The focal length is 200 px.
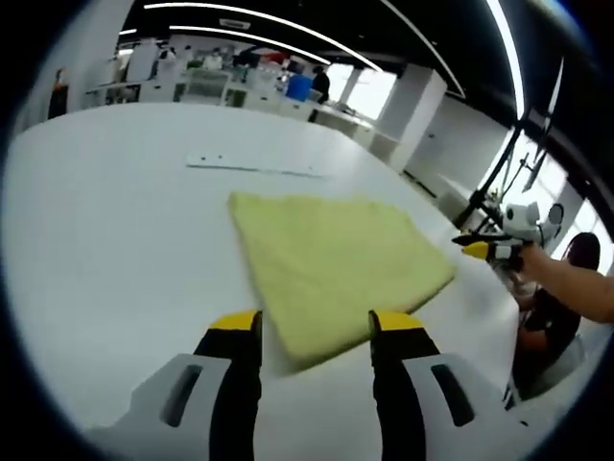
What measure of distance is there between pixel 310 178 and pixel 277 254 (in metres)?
0.228

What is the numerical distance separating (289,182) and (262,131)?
0.300 metres

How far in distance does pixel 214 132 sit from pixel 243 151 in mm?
133

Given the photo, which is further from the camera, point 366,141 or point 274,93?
point 366,141

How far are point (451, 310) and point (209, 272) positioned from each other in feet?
1.071

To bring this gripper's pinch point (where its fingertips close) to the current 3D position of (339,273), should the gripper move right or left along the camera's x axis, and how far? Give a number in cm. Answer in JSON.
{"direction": "right", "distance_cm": 2.9}

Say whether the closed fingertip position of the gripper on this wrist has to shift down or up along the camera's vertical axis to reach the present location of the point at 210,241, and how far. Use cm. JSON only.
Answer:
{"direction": "up", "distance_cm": 3.4}

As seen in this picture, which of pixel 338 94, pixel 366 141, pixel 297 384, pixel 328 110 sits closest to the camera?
pixel 297 384

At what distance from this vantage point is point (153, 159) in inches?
9.94

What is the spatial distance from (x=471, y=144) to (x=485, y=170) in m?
0.663

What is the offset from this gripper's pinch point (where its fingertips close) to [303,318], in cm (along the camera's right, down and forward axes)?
(-0.7, 2.7, 3.6)

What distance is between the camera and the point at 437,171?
4.026m

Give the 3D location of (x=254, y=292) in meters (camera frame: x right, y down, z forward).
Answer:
(-0.054, 0.059, 0.170)

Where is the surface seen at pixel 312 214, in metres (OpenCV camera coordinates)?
(-0.004, -0.016, 0.293)

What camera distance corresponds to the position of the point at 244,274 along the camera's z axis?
17.9cm

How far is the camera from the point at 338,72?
5.398 meters

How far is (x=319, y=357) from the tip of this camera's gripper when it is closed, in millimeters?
57

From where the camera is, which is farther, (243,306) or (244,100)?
(244,100)

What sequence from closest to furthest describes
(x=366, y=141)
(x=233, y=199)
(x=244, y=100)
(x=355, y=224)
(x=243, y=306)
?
1. (x=243, y=306)
2. (x=233, y=199)
3. (x=355, y=224)
4. (x=244, y=100)
5. (x=366, y=141)

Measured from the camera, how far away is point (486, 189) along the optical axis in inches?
23.77

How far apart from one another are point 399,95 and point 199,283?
4.778m

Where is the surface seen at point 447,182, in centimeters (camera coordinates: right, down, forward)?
(138.8, -45.0, 178.2)

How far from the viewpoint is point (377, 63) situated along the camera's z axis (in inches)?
169.39

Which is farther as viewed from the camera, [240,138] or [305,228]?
[240,138]

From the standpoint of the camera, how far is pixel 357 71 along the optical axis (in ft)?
16.126

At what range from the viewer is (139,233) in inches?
6.06

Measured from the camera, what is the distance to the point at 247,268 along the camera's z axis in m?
0.186
